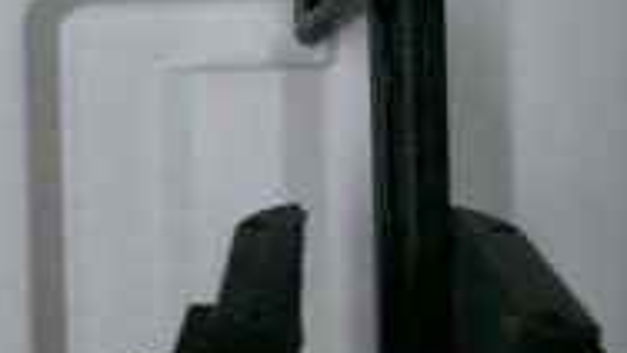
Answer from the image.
Operator: For this image, determine the depth of the handle at <411, 228>.
Robot: Roughly 0.094 m.
Operator: How much distance separates the camera from the spot at pixel <468, 231>?
Robot: Roughly 0.095 m.
Operator: Could you estimate how far the spot at pixel <528, 261> is from the camera?
Robot: 0.088 m or so.
Operator: Range to the spot at pixel <525, 254>?
Robot: I'd estimate 0.090 m.
Operator: From the spot at pixel <468, 231>, how far is the handle at <411, 228>?
Robot: Best guess: 0.007 m.
Operator: How far is the spot at pixel <535, 334> from where the picture was taken?
Robot: Depth: 0.073 m.
